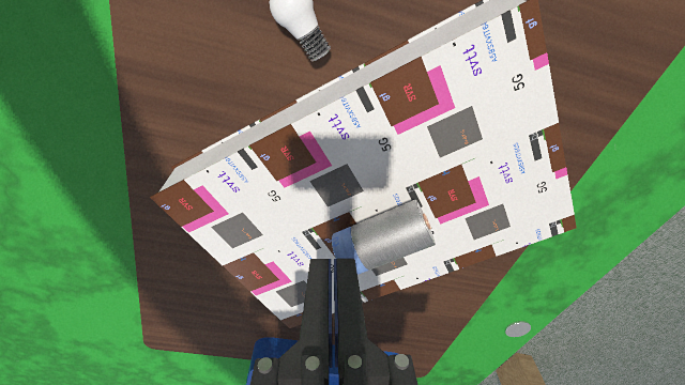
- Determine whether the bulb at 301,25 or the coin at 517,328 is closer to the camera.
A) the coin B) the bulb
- B
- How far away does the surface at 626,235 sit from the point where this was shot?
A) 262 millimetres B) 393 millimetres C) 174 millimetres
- A
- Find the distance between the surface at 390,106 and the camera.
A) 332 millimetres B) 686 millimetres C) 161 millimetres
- C
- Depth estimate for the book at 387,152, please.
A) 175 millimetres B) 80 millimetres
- A
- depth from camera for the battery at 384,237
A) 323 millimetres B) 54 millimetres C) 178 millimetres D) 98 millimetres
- C
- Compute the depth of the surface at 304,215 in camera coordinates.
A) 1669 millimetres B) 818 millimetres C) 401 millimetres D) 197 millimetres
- D
